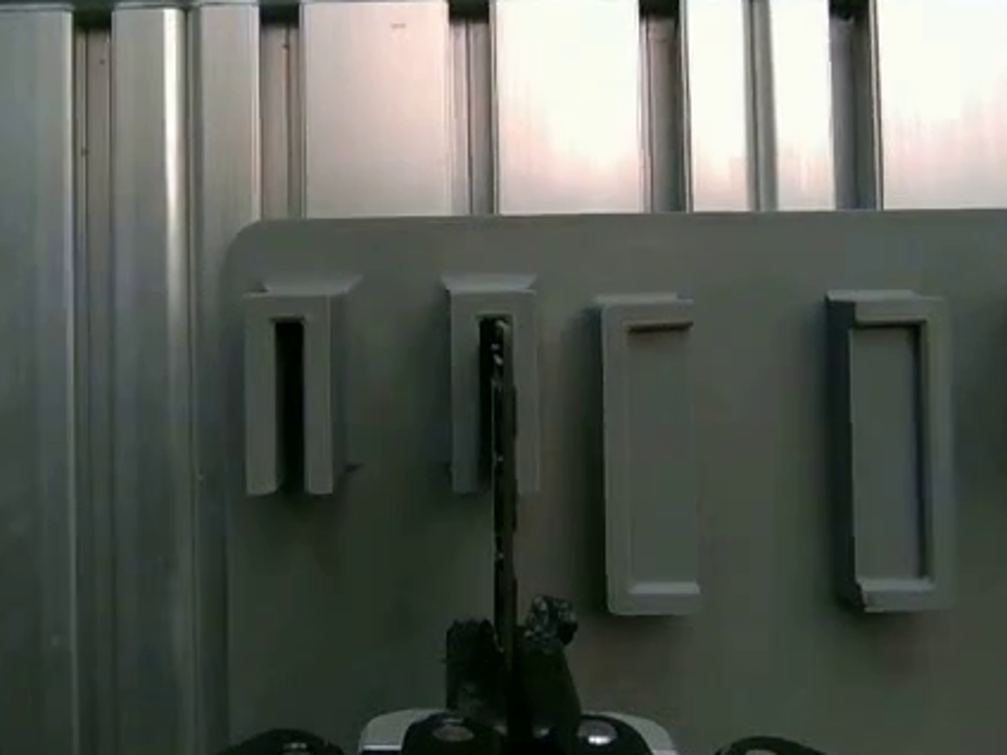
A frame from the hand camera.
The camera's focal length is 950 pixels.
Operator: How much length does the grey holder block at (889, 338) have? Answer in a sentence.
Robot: That's around 6.0 centimeters.
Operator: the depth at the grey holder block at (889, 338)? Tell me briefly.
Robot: 17.9 centimeters.
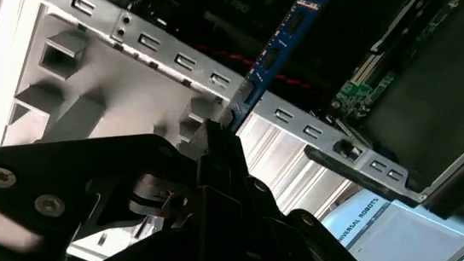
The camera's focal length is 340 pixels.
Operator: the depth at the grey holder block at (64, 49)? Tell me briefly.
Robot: 30.6 centimeters.
